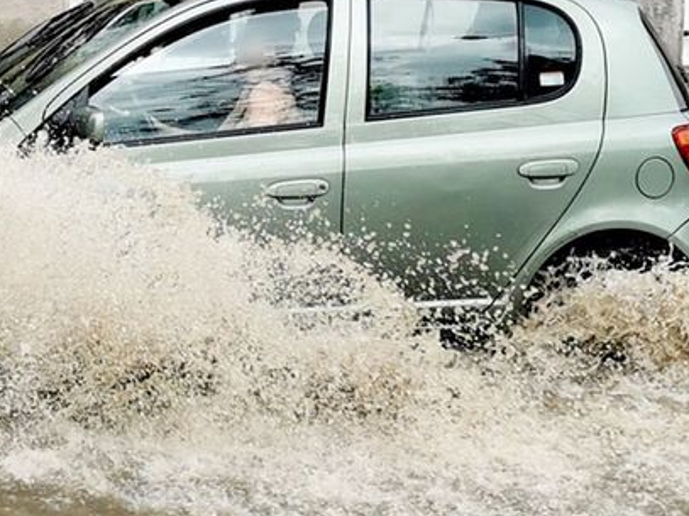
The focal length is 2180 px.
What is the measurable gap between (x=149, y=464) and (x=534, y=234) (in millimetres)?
1802

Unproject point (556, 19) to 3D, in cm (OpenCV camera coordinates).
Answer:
(77, -87, 804)

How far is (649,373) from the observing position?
26.1 feet

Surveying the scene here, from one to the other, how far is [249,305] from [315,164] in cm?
57

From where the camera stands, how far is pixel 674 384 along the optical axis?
787 centimetres

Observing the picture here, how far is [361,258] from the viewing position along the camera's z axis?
24.6 feet

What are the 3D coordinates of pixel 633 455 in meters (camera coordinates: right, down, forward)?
(0.93, 0.64, 7.03)

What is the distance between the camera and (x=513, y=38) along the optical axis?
314 inches

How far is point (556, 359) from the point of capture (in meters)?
7.81

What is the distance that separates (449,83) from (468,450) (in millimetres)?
1504

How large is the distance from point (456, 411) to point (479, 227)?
75cm

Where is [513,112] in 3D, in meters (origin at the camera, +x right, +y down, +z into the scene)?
(0.61, -0.52, 7.86)

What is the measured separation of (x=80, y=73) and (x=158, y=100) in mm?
284

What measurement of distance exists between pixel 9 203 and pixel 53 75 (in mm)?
648

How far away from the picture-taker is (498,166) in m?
7.71

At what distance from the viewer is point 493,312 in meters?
7.73

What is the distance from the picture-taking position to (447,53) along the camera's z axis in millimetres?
7869

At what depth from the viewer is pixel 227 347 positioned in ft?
23.6
